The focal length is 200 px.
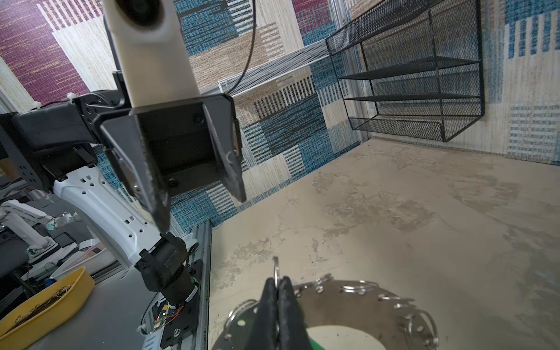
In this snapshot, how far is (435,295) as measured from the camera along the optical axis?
0.273 meters

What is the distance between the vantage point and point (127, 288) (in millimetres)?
580

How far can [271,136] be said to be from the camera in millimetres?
754

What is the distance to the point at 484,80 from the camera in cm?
41.8

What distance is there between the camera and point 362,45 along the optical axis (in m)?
0.674

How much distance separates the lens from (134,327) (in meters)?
0.441

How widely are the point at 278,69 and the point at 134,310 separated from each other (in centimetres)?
76.5

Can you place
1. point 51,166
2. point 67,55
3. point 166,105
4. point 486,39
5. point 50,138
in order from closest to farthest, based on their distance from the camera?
point 166,105 → point 50,138 → point 51,166 → point 486,39 → point 67,55

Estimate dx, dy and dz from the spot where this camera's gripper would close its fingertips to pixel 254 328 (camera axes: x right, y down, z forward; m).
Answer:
(-0.006, -0.004, -0.032)

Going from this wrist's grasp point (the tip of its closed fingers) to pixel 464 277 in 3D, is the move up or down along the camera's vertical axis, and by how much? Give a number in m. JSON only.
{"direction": "down", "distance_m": 0.089}

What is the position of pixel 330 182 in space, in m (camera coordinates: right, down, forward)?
(0.176, 0.029, 0.642)

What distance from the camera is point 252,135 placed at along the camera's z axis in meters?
0.732

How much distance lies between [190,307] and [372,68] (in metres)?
0.835

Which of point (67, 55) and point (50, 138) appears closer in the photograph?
point (50, 138)

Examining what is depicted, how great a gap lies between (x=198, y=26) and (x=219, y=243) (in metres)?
0.627

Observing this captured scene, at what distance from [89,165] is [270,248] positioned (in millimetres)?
405

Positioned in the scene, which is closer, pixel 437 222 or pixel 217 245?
pixel 437 222

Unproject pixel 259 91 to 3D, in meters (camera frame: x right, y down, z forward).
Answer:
(-0.061, -0.271, 0.702)

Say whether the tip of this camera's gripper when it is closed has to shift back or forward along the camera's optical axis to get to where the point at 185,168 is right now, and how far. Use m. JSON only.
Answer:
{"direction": "forward", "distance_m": 0.072}

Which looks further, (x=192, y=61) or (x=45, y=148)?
(x=192, y=61)

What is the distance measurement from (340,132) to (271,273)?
618 mm

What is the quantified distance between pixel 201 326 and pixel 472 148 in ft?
2.451

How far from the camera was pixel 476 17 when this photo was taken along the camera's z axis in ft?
1.273

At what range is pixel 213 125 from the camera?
5.41 inches

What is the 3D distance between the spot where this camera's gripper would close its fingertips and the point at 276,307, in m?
0.024

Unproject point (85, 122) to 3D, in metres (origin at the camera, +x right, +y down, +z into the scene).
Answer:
(-0.250, -0.062, 0.257)

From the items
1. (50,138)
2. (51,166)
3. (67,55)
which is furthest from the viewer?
(67,55)
